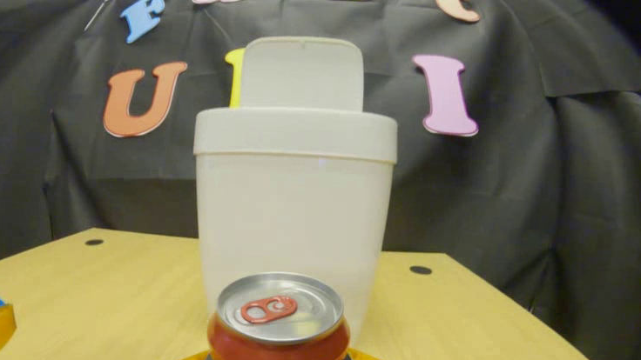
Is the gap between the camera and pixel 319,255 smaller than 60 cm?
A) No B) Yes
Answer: B)
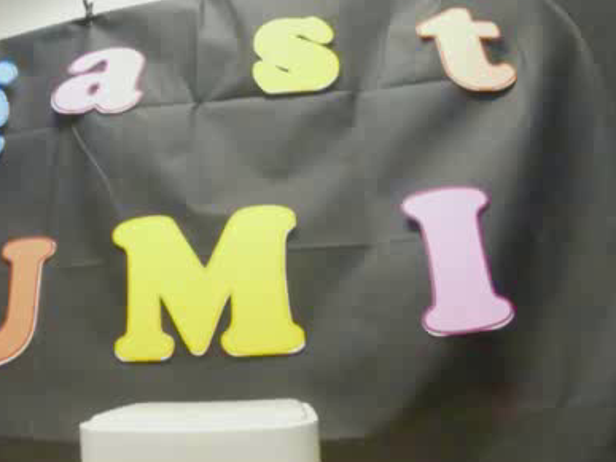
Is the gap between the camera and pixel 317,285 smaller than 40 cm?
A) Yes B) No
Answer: B)
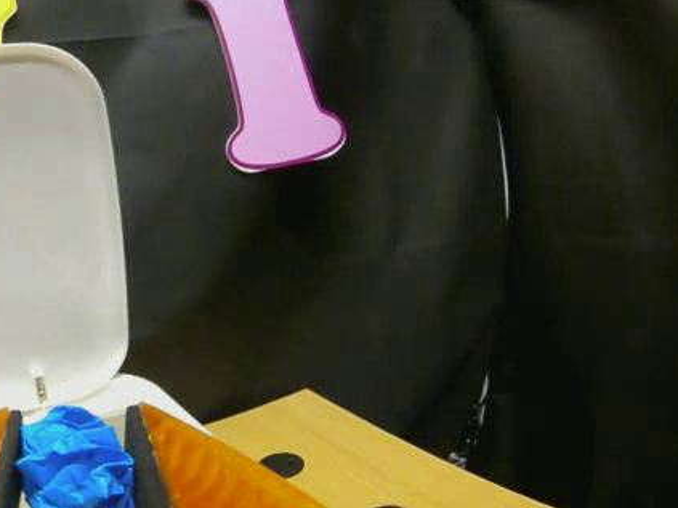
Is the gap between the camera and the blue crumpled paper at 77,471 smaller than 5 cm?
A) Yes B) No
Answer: B)
